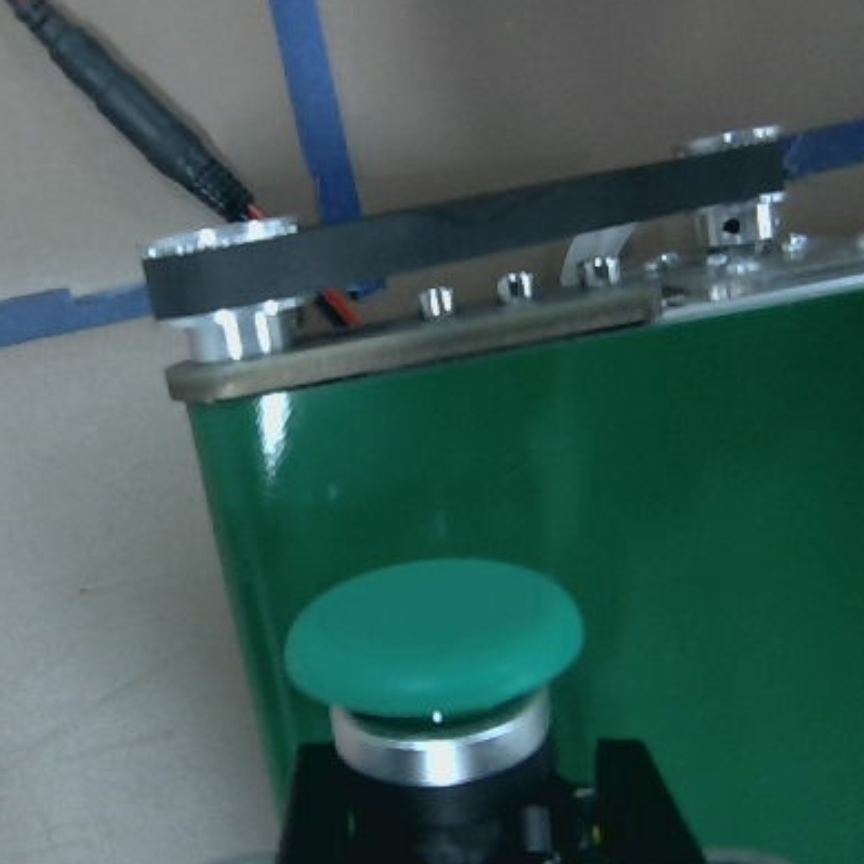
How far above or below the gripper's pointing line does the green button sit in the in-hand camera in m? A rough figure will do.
up 0.03
